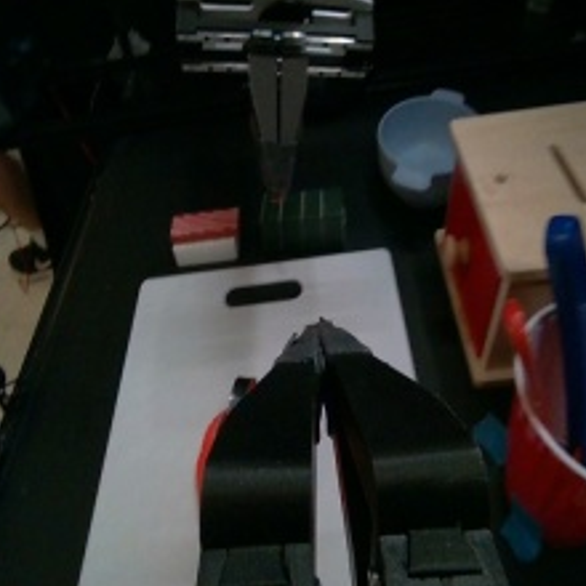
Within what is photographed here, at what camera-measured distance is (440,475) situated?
0.072 m

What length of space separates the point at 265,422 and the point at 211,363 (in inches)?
12.19

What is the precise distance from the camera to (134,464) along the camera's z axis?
34.1cm

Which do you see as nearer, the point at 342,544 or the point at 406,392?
the point at 406,392

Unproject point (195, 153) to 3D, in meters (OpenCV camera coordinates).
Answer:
(-0.135, -0.145, 0.581)

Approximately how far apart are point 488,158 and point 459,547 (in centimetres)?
34.3

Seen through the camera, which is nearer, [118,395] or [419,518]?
[419,518]

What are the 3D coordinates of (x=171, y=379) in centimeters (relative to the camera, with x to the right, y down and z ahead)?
(-11.0, 5.9, 38.2)

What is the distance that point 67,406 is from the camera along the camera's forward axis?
0.378 m

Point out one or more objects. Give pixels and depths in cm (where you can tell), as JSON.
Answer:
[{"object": "dough", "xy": [209, 451]}, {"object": "board", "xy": [225, 352], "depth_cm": 39.2}, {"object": "blue bowl", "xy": [432, 134], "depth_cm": 49.8}]

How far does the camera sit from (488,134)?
0.377 m

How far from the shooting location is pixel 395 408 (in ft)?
0.289

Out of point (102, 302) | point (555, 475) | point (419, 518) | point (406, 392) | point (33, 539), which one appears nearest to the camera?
point (419, 518)

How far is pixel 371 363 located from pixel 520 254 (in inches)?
9.40

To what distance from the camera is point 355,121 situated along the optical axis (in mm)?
588

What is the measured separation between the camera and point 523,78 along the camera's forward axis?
1.928 feet

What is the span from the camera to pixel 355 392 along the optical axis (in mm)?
96

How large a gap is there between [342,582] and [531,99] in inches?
20.84
